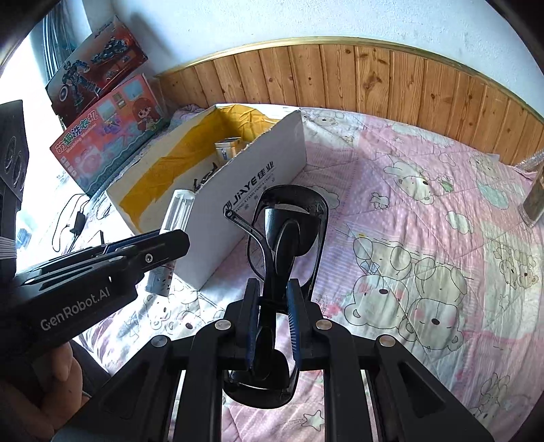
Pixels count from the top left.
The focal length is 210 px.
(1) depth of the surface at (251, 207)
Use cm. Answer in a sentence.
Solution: The distance between the lens and the surface at (251, 207) is 29.1 cm.
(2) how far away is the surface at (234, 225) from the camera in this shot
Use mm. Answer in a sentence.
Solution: The surface at (234, 225) is at a depth of 276 mm.
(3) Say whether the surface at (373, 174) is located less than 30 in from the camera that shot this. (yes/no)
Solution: Yes.
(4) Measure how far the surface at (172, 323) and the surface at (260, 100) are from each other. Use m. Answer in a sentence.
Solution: The direct distance between the surface at (172, 323) and the surface at (260, 100) works out to 0.637 m.
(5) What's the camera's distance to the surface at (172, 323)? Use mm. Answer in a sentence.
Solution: Measured from the camera, the surface at (172, 323) is 253 mm away.
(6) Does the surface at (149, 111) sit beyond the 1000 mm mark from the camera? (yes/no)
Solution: No.
